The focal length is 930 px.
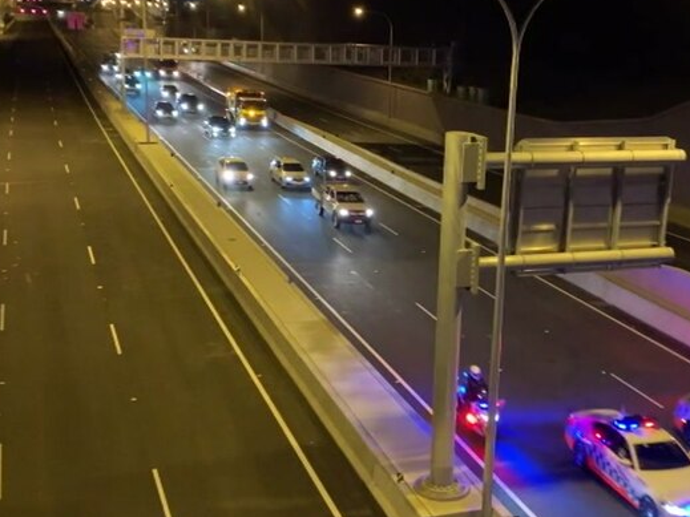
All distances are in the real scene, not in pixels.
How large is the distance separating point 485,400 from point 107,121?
155 ft

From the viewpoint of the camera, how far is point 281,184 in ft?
146

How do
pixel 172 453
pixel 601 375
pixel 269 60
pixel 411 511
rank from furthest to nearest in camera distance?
1. pixel 269 60
2. pixel 601 375
3. pixel 172 453
4. pixel 411 511

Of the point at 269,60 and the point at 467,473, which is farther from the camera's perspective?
the point at 269,60

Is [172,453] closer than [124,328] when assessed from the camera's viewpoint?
Yes

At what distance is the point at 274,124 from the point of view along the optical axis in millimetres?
65148

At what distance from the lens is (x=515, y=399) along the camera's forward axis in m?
21.4

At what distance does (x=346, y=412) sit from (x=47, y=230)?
1963 centimetres

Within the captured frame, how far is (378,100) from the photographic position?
77199mm

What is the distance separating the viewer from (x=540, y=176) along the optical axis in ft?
45.6

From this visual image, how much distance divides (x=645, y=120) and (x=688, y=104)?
2.98m

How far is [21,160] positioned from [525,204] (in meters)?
38.6

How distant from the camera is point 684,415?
19.5m

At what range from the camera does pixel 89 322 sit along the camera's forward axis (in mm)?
24427

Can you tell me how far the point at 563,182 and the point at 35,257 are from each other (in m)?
21.0

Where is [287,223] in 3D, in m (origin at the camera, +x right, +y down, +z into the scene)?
(-2.28, -1.39, 37.82)

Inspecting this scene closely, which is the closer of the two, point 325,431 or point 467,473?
point 467,473

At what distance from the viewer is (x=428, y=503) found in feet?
47.0

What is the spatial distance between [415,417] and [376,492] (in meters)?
2.57

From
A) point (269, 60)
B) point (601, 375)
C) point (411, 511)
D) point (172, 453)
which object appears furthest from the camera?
point (269, 60)

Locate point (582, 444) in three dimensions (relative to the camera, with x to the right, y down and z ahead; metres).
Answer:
(4.68, 3.66, 17.83)

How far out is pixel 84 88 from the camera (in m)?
79.6

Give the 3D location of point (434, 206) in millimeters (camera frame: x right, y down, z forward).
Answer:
(4069, -2364, 42127)
